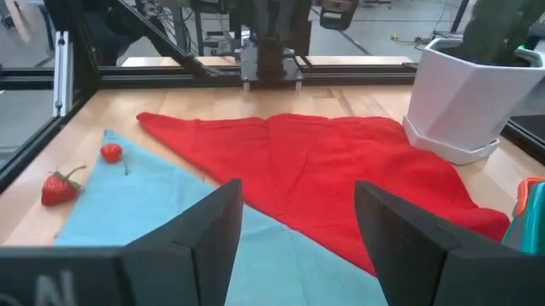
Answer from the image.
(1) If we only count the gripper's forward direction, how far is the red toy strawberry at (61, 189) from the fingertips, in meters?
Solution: Roughly 0.169 meters.
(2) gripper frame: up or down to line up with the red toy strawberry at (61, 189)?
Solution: It's down in the gripper's frame.
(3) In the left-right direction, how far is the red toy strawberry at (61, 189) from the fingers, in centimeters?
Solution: From here, 24.0 centimeters left.
